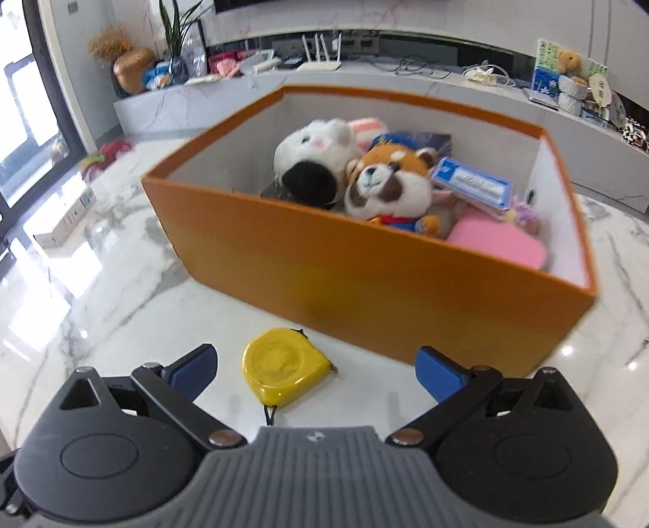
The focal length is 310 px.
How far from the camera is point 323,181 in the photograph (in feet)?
0.751

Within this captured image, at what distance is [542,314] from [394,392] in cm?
11.7

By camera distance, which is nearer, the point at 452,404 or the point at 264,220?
the point at 452,404

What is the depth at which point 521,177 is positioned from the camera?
263 millimetres

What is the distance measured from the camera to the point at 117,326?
0.249 m

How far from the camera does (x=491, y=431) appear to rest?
0.053 meters

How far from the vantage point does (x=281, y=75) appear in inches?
49.88

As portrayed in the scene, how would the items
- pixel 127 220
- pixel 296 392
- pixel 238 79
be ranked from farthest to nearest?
1. pixel 238 79
2. pixel 127 220
3. pixel 296 392

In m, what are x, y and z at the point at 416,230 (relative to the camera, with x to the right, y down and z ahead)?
(0.061, -0.023, 0.197)

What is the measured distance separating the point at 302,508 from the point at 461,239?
19.4 centimetres

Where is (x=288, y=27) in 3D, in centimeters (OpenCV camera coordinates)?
(-18.4, -125.1, 128.1)

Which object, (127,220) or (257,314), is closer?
(257,314)

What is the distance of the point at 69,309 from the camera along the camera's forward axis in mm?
267

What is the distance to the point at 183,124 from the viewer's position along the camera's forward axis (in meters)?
1.672

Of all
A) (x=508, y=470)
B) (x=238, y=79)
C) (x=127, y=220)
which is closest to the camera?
(x=508, y=470)

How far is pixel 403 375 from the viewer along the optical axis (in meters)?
0.205

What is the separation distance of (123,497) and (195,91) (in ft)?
6.216

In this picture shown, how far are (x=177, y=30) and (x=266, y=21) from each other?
0.546 metres

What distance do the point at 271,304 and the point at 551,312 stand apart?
0.191m

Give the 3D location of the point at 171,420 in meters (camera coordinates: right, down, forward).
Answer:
(-0.037, 0.037, 0.061)

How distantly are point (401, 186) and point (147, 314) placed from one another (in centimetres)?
24.7

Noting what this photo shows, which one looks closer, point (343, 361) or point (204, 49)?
point (343, 361)

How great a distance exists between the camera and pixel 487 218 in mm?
195
